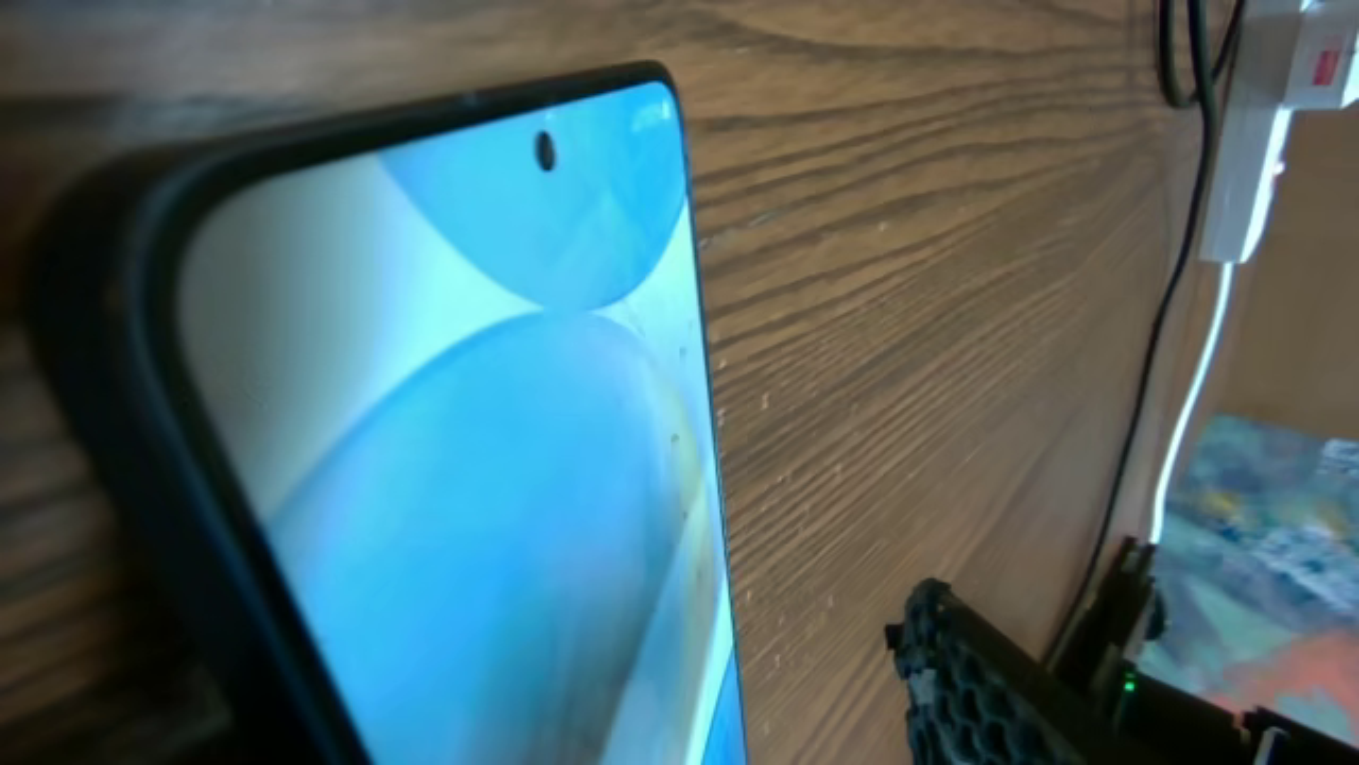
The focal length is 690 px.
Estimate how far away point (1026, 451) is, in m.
0.269
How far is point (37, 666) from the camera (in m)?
0.060
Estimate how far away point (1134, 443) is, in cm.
43.8
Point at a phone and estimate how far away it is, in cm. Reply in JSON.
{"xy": [366, 307], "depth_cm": 6.0}
